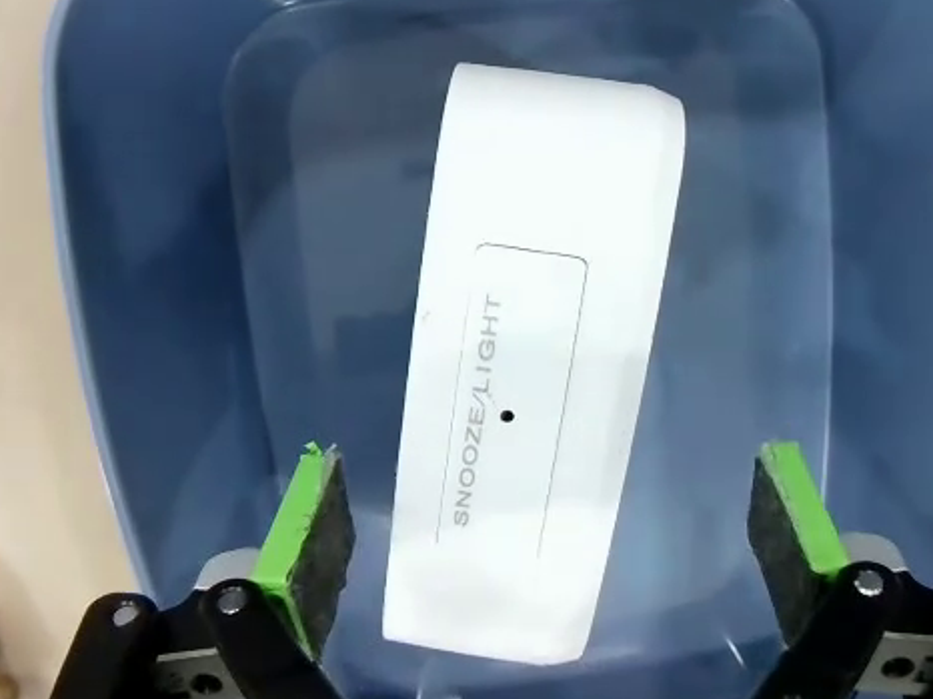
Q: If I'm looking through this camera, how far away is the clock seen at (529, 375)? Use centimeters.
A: 14.2 cm
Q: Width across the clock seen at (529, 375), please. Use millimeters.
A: 47 mm
